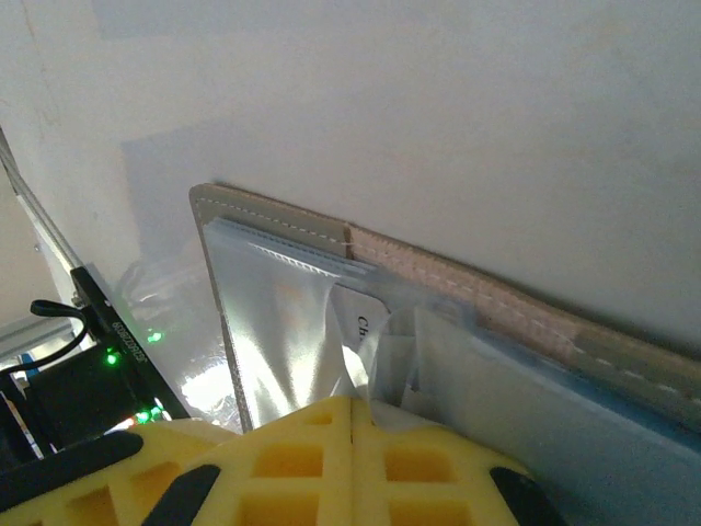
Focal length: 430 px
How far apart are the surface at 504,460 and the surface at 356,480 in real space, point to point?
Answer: 2.3 centimeters or so.
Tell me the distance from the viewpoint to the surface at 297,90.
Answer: Around 7.9 centimeters.
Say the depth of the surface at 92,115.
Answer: It's roughly 17.5 centimeters from the lens.
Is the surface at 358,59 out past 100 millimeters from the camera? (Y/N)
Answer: N
